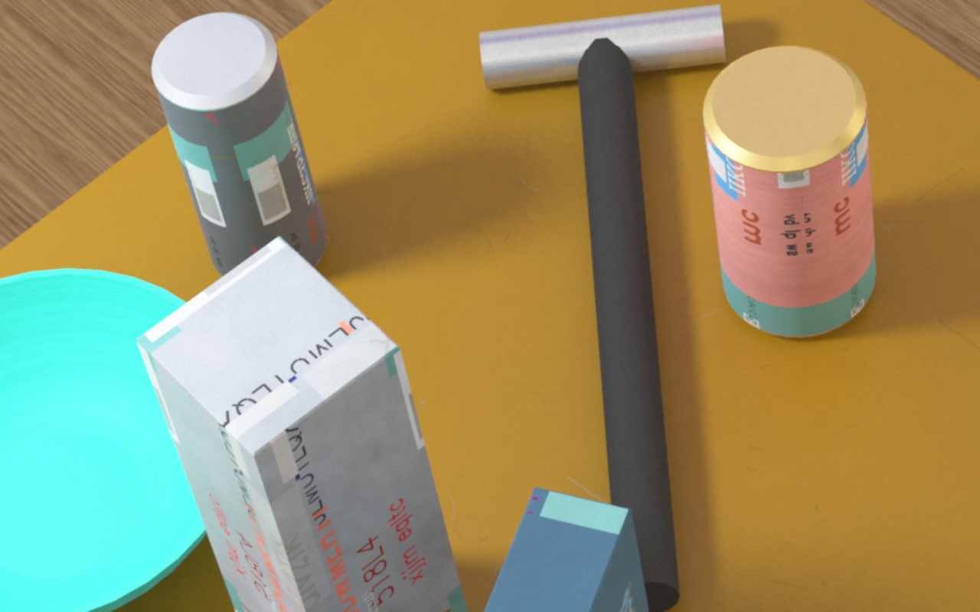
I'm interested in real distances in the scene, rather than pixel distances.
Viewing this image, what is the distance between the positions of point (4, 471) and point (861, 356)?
0.37 metres

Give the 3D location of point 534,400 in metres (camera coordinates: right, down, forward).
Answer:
(0.019, 0.040, 1.404)

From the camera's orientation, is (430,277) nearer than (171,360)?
No

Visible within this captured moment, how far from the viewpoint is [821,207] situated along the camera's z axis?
1332mm

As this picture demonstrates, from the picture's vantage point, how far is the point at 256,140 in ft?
4.51

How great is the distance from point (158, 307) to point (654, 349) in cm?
21.2

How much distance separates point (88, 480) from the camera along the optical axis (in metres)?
1.40

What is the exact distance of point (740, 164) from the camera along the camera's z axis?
131.6cm

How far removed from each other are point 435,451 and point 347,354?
0.24 meters

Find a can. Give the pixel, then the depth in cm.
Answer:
[792, 190], 132.0 cm

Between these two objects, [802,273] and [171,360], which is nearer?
[171,360]

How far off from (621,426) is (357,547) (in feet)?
0.59

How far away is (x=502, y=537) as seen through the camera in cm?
136.5

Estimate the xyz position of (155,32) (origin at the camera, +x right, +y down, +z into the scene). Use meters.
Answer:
(-0.289, -0.237, 2.844)

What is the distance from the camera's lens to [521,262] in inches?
57.06

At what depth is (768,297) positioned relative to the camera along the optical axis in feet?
4.54

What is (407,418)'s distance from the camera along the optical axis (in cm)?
119.0

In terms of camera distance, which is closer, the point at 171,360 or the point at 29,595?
the point at 171,360
